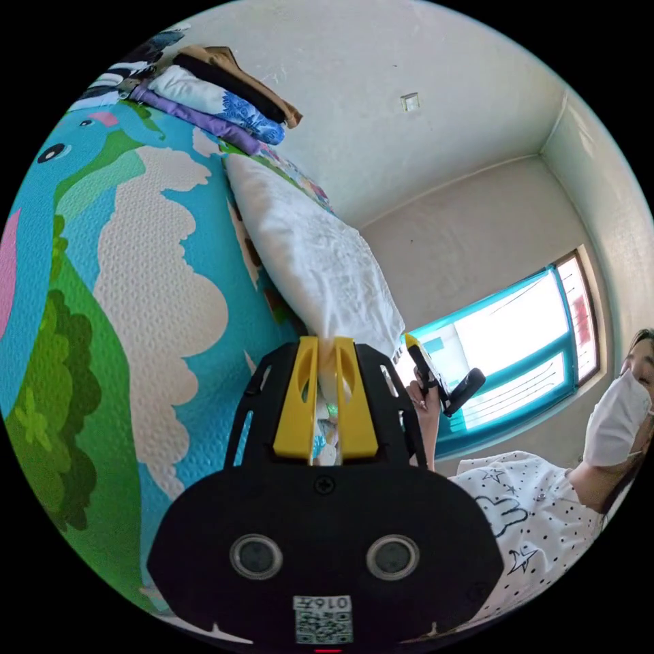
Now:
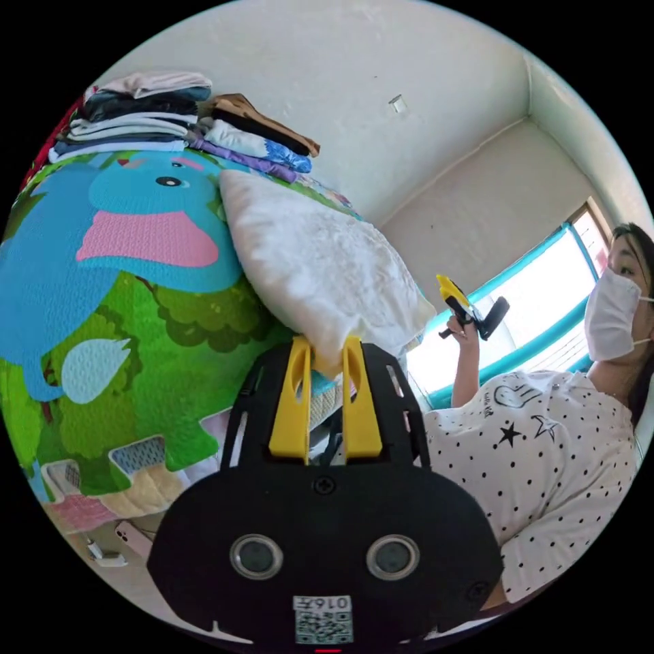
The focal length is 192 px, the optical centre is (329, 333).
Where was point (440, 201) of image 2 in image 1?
[425, 217]
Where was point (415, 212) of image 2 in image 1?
[398, 224]
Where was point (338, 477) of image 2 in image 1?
on the gripper
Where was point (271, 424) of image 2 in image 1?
on the gripper
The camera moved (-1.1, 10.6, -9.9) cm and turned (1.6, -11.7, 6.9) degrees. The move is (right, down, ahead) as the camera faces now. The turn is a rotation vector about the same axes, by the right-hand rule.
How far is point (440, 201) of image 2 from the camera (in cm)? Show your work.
Same point in image 1: (425, 217)
Lens distortion: too large to triangulate
Depth by eye ≈ 157.6 cm
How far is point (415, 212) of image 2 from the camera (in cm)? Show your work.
Same point in image 1: (398, 224)
Lens distortion: too large to triangulate
Depth by eye ≈ 176.7 cm
